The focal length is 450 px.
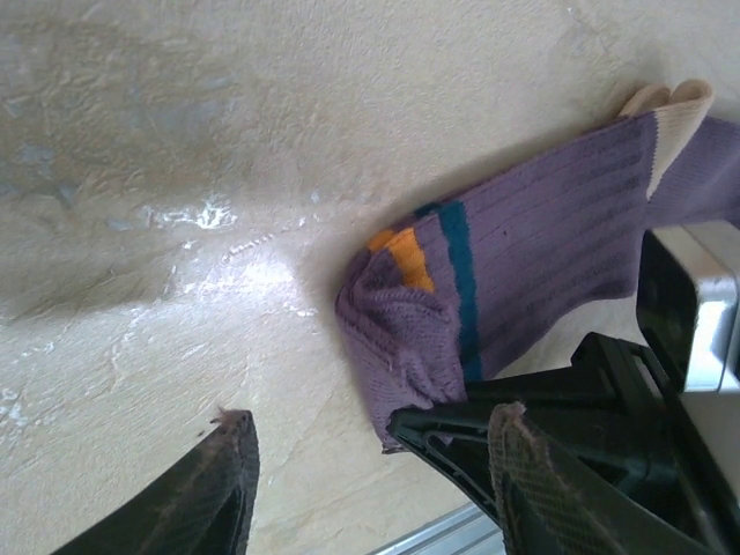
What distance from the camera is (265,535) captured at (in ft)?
0.582

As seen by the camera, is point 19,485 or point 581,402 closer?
point 19,485

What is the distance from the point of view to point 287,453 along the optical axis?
16.5 cm

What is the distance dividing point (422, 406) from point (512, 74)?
0.383ft

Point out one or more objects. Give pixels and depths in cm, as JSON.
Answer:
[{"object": "purple striped sock", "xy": [532, 231], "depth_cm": 17.6}]

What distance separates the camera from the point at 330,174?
129mm

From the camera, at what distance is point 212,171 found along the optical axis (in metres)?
0.111

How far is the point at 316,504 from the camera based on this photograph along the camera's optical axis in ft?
0.613

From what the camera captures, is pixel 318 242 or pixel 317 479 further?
pixel 317 479

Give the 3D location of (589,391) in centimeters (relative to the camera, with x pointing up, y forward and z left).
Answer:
(-4.2, 16.2, -8.1)

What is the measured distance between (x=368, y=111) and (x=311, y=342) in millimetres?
75

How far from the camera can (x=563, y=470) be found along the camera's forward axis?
67mm

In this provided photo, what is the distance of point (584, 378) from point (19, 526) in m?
0.184

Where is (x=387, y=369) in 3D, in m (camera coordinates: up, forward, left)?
(-0.030, 0.143, -0.007)

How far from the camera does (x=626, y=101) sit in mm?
189

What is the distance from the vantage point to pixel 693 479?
135mm

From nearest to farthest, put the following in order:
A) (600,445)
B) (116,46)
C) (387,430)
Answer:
(116,46) → (600,445) → (387,430)

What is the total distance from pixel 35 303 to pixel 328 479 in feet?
0.420
